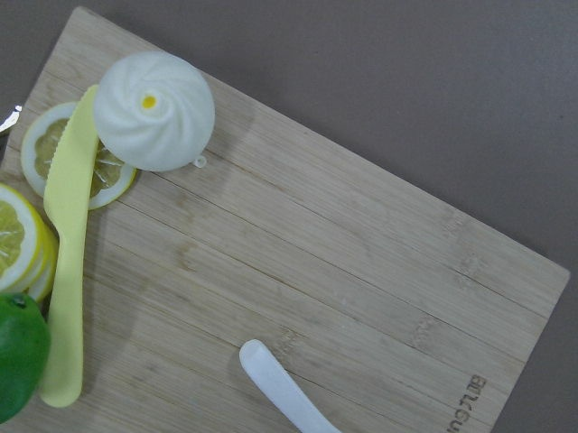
sensor-to-yellow knife at (68, 271) distance ... 22 centimeters.
Euclidean distance the yellow knife at (68, 271) to the white bun at (155, 110) ... 10 centimeters.
extra depth of the spot at pixel (58, 44) over the white bun at (155, 110) ... 3 centimeters.
the spot at pixel (55, 82) distance to camera ... 22 centimeters.
